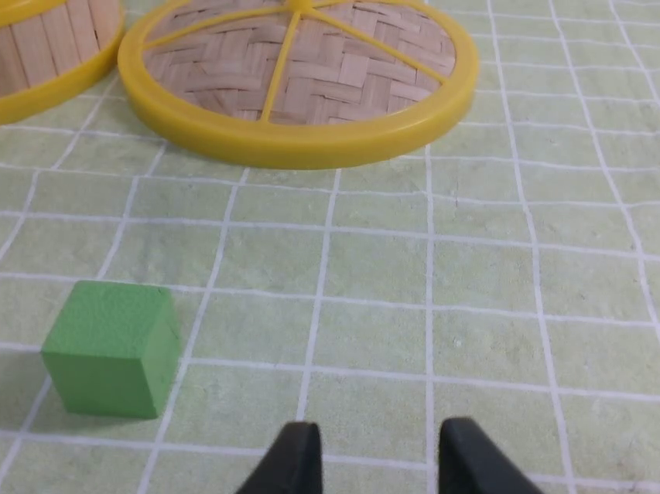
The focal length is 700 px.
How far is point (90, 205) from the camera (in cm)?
35.4
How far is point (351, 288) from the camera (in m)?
0.317
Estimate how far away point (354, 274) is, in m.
0.324
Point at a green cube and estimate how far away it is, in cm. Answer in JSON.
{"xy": [113, 341], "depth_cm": 24.3}
